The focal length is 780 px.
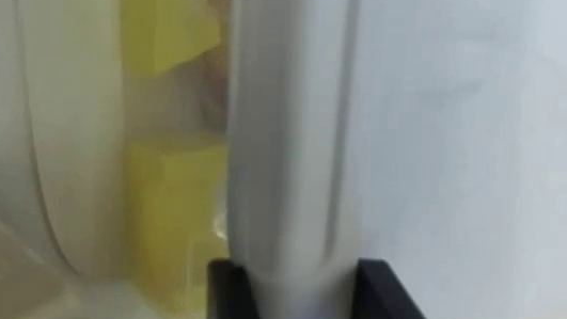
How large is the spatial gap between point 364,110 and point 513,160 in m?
0.075

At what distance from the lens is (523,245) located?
233 mm

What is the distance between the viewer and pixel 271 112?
0.144m

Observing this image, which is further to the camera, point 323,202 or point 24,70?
point 24,70

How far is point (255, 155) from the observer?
5.82 inches

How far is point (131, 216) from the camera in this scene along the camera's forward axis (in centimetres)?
29.6

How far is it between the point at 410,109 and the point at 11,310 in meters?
0.095

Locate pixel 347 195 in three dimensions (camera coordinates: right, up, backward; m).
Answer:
(0.012, -0.007, -0.156)

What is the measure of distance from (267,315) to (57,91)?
14.6 cm

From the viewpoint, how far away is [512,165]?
213mm

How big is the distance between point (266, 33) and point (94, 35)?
0.151m

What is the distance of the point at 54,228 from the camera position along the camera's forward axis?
280 millimetres

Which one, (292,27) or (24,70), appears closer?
(292,27)

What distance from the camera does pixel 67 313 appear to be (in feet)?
0.431

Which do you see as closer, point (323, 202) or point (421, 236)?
point (323, 202)

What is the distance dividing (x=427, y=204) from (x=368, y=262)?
0.031 meters

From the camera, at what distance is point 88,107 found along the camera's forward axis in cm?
27.9

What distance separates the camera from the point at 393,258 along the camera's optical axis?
19.2 centimetres

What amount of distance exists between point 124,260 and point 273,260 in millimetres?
161

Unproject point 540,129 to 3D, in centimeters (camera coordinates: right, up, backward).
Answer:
(6.5, 0.7, -21.7)

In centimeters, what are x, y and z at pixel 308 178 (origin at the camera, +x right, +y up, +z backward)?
(0.4, -0.4, -14.9)

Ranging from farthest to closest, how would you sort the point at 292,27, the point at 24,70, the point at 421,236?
the point at 24,70 → the point at 421,236 → the point at 292,27

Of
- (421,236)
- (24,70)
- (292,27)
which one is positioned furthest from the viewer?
(24,70)
